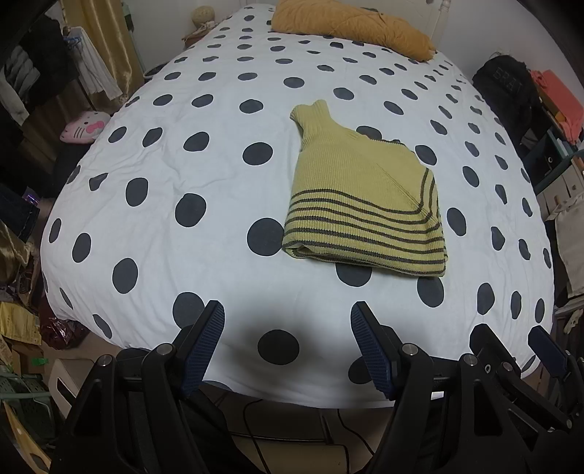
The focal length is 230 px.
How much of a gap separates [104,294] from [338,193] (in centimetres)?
42.8

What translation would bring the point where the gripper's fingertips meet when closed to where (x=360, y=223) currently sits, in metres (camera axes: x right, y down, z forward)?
(0.097, -0.063, 0.159)

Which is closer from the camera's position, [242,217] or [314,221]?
[314,221]

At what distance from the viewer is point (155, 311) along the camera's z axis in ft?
0.970

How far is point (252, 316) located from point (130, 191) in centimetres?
33.7

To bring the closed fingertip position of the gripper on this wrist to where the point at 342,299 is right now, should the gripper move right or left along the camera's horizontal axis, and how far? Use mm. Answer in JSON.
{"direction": "right", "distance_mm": 78}

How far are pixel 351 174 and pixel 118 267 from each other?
0.413 metres

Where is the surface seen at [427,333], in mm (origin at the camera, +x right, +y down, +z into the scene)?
(218, 140, 284)

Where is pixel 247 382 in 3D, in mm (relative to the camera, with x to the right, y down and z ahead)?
(-63, 212, 297)

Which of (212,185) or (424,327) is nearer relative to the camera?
(424,327)

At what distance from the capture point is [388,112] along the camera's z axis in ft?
1.527

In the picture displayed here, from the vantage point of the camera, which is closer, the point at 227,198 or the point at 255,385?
the point at 255,385

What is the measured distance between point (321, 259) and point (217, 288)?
0.507 ft

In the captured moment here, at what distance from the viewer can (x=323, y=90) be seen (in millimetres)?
492

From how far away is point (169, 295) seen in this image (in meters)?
0.302

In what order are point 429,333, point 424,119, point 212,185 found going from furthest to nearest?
1. point 424,119
2. point 212,185
3. point 429,333

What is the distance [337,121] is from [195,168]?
31.8cm

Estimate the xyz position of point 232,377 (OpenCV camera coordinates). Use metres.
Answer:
(-0.085, 0.204, 0.296)

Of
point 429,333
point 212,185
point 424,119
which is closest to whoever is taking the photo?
point 429,333

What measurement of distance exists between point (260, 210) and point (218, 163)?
0.438ft

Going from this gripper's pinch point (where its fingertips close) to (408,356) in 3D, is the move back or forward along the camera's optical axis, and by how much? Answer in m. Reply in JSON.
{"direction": "back", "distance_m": 0.059}

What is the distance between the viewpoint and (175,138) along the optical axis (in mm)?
413

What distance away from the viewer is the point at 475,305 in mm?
291

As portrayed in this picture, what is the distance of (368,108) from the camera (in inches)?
18.42

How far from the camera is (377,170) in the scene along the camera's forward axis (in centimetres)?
32.7

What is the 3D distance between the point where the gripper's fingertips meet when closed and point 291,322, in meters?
0.181

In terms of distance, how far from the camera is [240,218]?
348 mm
